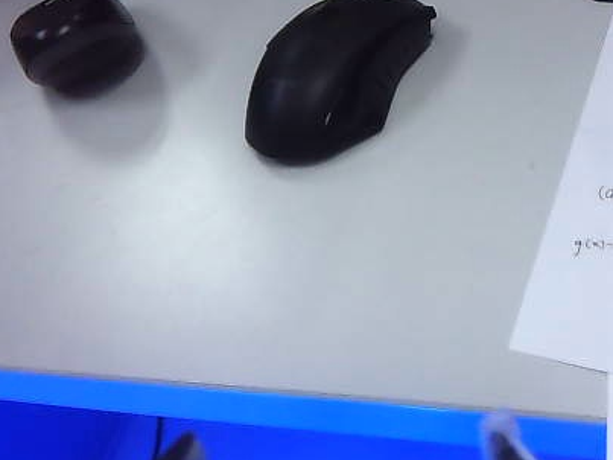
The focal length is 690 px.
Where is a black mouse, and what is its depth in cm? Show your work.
Pixel: (333, 66)
Edges: (273, 38), (390, 103)
Size in the image = sqrt((390 - 273)^2 + (103 - 38)^2) = 134 px
Real size: about 6.1 cm
Distance = focal length * real size / size in the image = 690 * 6.1 / 134 = 31.4 cm
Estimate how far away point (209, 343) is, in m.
0.24
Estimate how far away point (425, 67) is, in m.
0.34
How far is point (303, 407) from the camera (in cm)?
21.8
